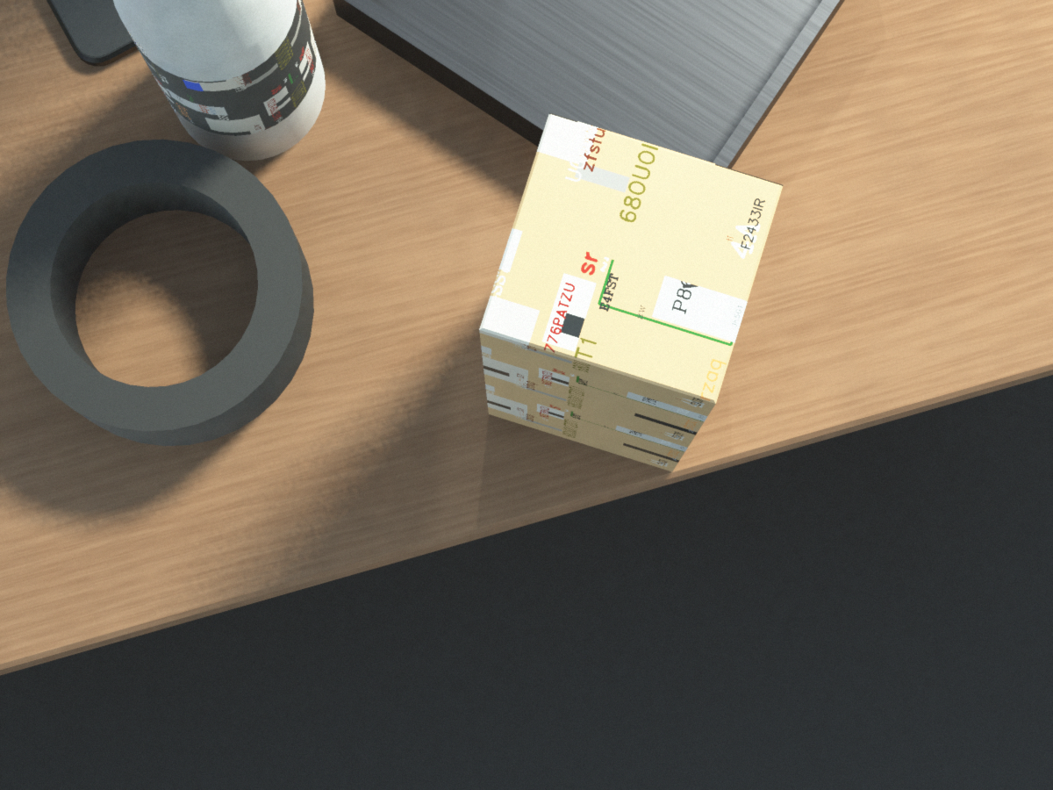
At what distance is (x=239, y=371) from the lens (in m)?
0.841

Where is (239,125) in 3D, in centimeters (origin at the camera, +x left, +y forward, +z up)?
(10.5, 84.8, 9.9)

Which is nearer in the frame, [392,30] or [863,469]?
[392,30]

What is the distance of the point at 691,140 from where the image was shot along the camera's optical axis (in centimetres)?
89.9

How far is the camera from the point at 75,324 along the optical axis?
0.890 metres

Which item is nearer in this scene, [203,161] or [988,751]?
[203,161]

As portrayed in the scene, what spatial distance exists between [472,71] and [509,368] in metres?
0.170

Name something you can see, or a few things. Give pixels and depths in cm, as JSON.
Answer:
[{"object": "box", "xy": [621, 291], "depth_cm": 69.0}]

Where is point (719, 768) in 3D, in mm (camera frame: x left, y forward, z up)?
(-141, 1690, -273)

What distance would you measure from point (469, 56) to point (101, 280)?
0.167 meters

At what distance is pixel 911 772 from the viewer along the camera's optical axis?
1690 mm

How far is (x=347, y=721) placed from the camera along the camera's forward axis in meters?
1.694

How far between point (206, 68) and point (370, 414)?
0.563 ft

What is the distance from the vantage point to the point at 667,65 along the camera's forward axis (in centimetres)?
90.3

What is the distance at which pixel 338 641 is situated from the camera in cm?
170.2

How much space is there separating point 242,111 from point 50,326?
4.16 inches

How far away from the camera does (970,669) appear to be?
170.0cm

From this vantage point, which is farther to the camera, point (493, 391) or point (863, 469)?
point (863, 469)
